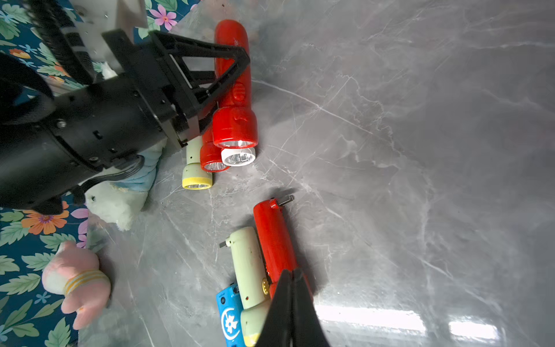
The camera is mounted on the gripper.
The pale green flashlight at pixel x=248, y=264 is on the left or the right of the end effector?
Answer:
left
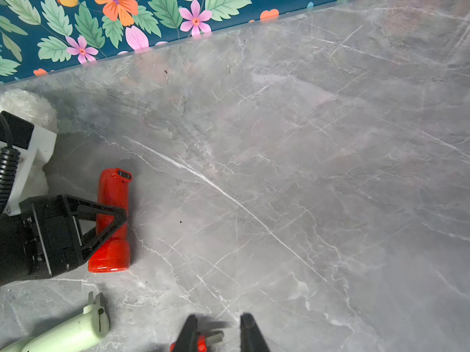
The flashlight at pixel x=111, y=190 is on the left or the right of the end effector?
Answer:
left
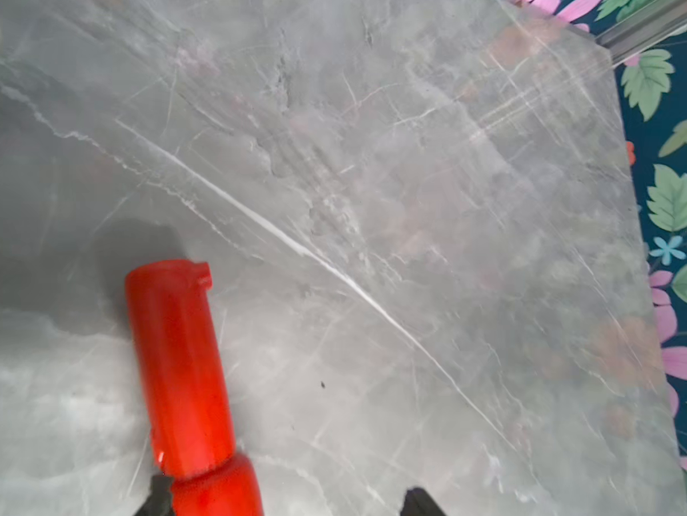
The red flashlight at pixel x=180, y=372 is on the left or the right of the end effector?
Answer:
left
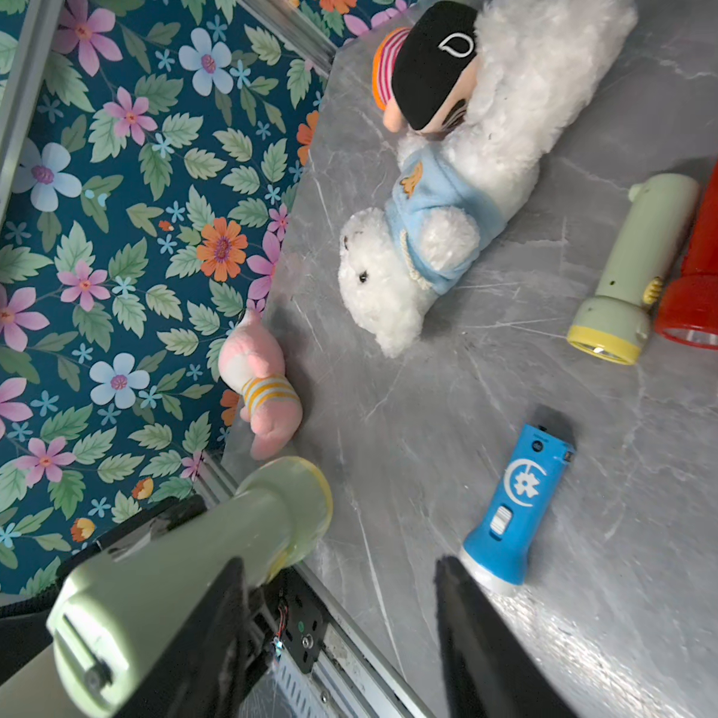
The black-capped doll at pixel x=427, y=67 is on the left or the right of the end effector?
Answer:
right
